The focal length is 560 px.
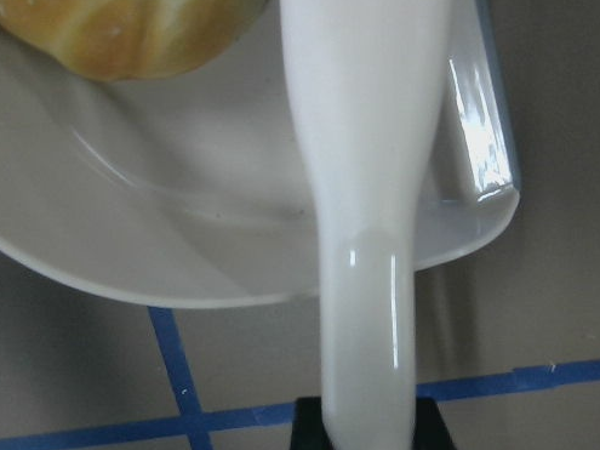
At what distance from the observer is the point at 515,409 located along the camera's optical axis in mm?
230

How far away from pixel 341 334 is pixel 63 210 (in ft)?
0.33

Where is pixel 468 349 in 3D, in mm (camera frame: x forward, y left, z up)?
(224, -68, -51)

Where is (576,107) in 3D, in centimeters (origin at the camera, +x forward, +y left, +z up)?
(19.0, -9.6, 4.1)

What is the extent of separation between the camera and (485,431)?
235 millimetres

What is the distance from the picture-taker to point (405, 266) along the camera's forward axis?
13.1 centimetres

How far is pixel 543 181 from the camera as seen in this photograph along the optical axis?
0.655ft

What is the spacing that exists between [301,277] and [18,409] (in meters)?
0.16

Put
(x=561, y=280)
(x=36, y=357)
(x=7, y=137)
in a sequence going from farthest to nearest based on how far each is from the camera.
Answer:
1. (x=36, y=357)
2. (x=561, y=280)
3. (x=7, y=137)

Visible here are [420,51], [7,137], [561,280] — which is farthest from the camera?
[561,280]

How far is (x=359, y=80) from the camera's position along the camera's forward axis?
4.88 inches

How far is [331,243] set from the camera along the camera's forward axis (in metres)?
0.13

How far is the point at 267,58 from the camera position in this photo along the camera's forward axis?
0.616 feet

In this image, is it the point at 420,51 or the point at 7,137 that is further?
the point at 7,137

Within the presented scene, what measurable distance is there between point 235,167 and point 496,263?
105 millimetres

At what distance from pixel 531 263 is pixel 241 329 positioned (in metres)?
0.12

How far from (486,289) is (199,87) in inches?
5.12

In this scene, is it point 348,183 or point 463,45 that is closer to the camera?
point 348,183

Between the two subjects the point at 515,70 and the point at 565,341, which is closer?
the point at 515,70

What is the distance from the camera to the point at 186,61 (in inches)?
6.66

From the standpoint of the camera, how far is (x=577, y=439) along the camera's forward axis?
9.09 inches

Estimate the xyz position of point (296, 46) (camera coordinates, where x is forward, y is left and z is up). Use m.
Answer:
(0.128, 0.001, 0.041)

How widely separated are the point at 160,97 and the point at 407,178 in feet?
0.32
